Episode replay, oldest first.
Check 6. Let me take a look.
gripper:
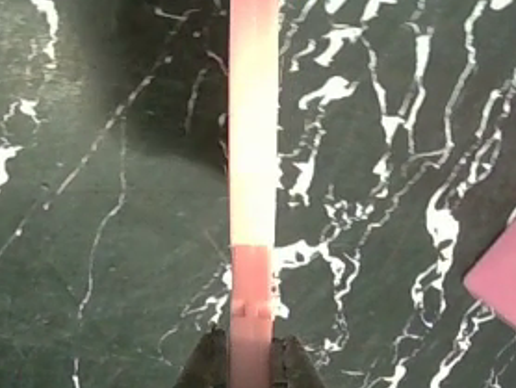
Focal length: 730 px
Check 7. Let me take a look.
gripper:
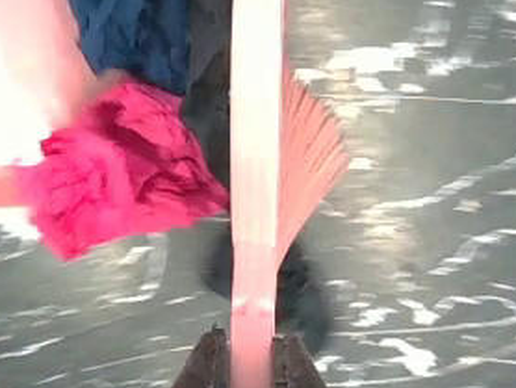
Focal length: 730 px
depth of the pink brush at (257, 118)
About 14.3 centimetres.

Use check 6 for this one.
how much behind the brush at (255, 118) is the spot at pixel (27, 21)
By about 9.4 centimetres.

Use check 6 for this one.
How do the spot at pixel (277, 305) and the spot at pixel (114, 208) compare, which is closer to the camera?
The spot at pixel (114, 208) is nearer the lens.

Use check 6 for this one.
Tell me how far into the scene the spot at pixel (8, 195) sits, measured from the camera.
25.6 centimetres.

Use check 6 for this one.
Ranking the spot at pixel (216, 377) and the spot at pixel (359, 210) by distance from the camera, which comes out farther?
That would be the spot at pixel (359, 210).

